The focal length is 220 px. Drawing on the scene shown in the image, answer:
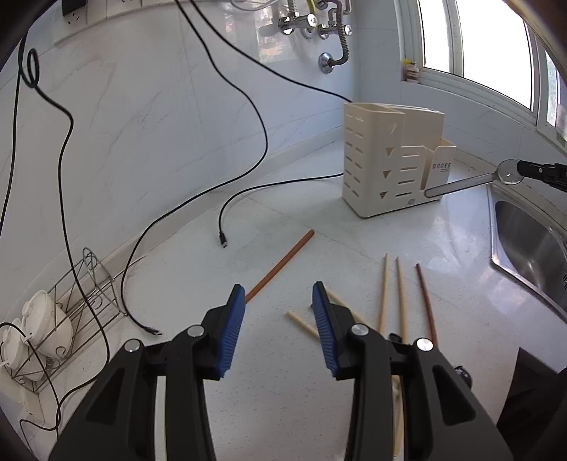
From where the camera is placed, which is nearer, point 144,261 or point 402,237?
point 402,237

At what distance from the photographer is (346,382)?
165 millimetres

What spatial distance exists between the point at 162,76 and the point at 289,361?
41.1 cm

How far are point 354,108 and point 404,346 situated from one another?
0.282 m

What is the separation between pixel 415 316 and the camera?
20.0 centimetres

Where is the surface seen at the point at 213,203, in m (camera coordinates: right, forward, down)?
(-0.127, 0.399, -0.067)

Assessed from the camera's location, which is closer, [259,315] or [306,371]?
[306,371]

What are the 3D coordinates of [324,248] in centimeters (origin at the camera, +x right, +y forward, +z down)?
(6.1, 29.5, 1.4)

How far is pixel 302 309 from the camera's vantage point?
0.762 ft

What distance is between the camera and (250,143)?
16.19 inches

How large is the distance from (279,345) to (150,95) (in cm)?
37.5

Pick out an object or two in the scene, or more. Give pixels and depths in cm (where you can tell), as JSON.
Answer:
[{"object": "steel sink", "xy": [532, 241]}, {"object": "cream utensil holder", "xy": [393, 160], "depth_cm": 26.2}, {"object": "spoon", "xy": [468, 181]}]

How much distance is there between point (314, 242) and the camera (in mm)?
305

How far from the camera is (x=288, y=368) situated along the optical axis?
7.27 inches

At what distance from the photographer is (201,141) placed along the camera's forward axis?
33.3 centimetres

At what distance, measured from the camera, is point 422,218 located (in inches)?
12.40

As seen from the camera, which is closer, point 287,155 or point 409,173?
point 409,173

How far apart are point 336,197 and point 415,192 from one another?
0.471 ft
